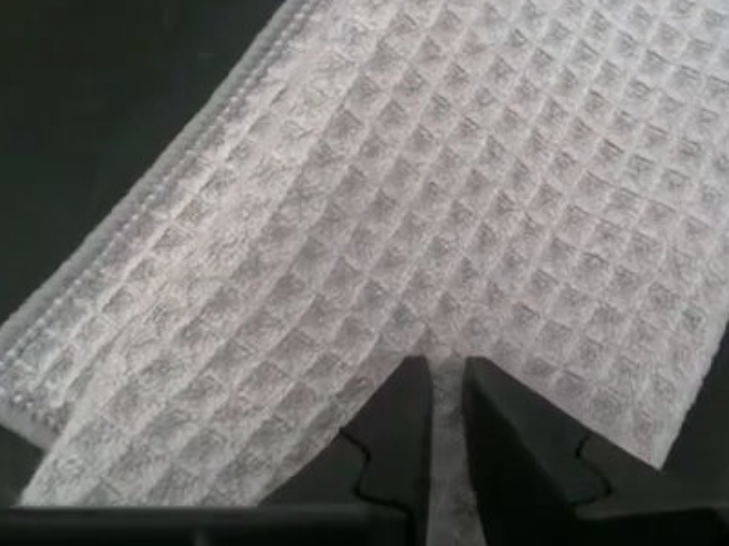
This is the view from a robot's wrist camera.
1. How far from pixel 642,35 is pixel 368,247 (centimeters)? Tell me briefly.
Straight-line distance, pixel 368,247 to pixel 642,35: 7.3cm.
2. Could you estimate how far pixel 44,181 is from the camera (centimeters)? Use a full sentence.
Pixel 44,181 sits 11.4cm from the camera.
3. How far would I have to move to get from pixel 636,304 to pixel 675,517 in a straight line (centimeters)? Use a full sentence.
Between pixel 636,304 and pixel 675,517, the distance is 7.9cm.
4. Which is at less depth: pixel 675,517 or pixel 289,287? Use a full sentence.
Looking at pixel 675,517 and pixel 289,287, what sits nearer the lens is pixel 675,517.
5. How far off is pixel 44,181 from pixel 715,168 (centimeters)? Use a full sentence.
A string stretched from pixel 715,168 to pixel 44,181 would measure 13.1cm.
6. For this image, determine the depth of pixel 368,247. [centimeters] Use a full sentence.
From the viewpoint of this photo, pixel 368,247 is 10.7cm away.
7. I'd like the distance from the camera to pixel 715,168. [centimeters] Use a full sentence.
From the viewpoint of this photo, pixel 715,168 is 11.5cm away.
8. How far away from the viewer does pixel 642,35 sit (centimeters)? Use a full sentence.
In camera coordinates, pixel 642,35 has a depth of 12.0cm.
